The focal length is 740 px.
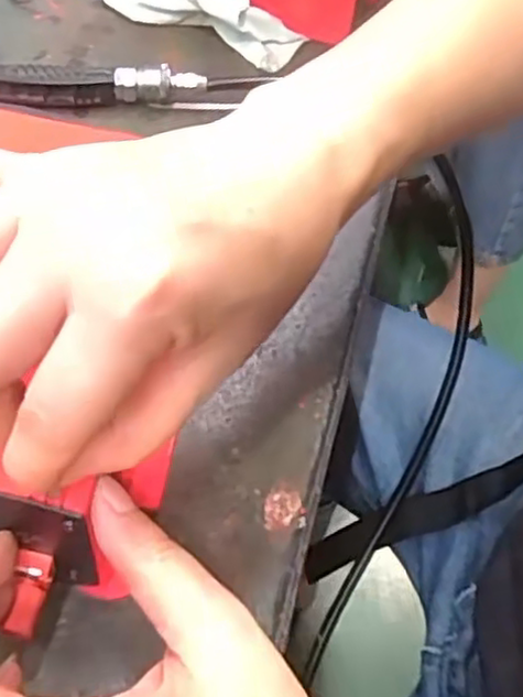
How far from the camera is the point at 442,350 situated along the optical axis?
0.578 m

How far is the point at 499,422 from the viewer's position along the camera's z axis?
53.0cm

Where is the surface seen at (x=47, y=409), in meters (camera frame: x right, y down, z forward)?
(-0.051, 0.013, 0.180)

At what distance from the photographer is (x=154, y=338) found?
17.2 cm

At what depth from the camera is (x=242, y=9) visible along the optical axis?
45.3 cm

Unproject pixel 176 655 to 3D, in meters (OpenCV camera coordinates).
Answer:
(-0.023, 0.078, 0.212)

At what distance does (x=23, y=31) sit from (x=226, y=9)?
138mm

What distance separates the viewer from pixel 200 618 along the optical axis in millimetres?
214

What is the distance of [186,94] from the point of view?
1.402 ft

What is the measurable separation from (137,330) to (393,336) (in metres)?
0.445

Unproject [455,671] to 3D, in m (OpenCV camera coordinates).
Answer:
(0.101, 0.165, 0.437)

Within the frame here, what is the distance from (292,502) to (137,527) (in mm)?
90

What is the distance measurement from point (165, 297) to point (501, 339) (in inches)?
48.74

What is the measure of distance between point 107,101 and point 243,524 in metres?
0.259

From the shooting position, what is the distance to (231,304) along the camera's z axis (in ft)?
0.607

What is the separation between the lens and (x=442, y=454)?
52.9cm

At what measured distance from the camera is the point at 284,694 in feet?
0.695

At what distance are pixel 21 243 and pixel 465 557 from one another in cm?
38.9
